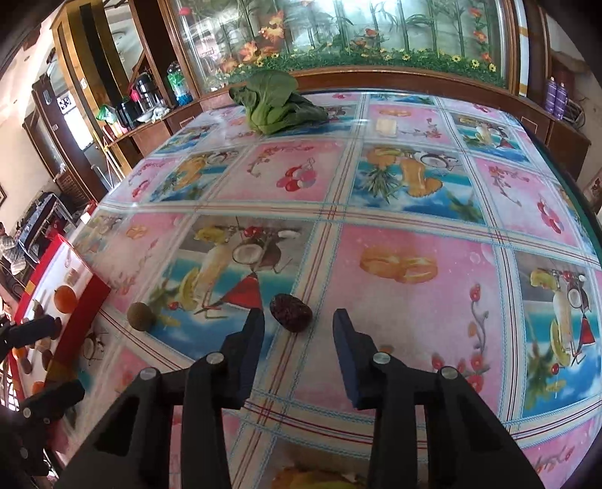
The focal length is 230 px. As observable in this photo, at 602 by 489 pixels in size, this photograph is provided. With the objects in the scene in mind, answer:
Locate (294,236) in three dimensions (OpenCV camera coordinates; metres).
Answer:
(-0.003, -0.013, 0.176)

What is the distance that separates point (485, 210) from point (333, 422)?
20.5 centimetres

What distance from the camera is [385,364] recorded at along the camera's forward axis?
0.230 ft

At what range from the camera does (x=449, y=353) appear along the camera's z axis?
0.101 m

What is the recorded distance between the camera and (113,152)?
54.98 inches

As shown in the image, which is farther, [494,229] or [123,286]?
[123,286]

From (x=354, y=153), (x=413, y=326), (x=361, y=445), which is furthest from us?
(x=354, y=153)

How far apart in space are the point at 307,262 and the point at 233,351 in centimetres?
9.0

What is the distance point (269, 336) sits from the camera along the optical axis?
13.2 centimetres

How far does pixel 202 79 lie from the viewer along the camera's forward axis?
3.337 feet

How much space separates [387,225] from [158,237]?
224 mm

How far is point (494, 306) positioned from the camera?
0.352 ft

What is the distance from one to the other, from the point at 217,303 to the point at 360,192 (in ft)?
0.487

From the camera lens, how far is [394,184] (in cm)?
19.3

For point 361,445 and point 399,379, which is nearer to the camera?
point 399,379

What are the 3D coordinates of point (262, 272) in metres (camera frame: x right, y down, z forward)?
(-0.026, 0.013, 0.162)

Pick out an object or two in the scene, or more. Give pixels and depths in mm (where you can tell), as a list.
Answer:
- green leafy cabbage (278,103): 276 mm
- dark red date (290,312): 124 mm
- box (86,301)
- small brown round fruit (140,316): 140 mm

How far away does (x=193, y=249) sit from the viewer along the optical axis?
0.629 feet
